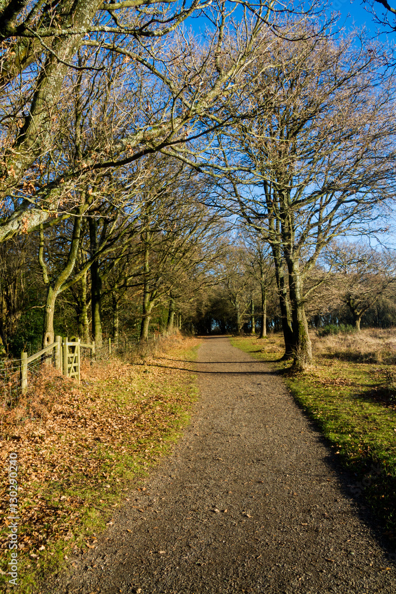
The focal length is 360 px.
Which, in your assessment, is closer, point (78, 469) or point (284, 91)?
point (78, 469)

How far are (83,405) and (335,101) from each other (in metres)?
11.2

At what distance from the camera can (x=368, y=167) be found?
37.7 feet

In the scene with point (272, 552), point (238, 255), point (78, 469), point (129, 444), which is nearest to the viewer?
point (272, 552)

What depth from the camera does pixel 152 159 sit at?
405 inches

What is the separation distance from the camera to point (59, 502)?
15.4 feet

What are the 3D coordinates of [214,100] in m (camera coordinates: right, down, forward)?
(0.32, -3.93, 7.15)

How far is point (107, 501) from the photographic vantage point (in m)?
4.84

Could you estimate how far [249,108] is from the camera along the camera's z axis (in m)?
7.36

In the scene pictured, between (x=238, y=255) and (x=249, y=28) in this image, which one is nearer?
(x=249, y=28)

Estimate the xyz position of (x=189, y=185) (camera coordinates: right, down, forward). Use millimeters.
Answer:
(-409, -5112, 16453)

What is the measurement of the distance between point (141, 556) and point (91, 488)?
1.75 meters

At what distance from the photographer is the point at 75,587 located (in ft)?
10.7

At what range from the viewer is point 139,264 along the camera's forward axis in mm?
21188

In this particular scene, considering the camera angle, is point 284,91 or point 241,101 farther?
point 284,91

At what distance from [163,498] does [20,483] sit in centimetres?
207

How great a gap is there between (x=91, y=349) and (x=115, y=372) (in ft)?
4.83

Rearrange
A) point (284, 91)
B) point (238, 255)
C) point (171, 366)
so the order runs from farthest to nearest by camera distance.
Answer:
1. point (238, 255)
2. point (171, 366)
3. point (284, 91)

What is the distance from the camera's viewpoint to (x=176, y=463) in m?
6.13

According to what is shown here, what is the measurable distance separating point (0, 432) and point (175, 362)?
39.9ft

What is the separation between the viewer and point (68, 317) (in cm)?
2280

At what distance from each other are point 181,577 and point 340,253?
1300 centimetres

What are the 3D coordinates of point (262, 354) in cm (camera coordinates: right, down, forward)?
(376, 336, 2098)
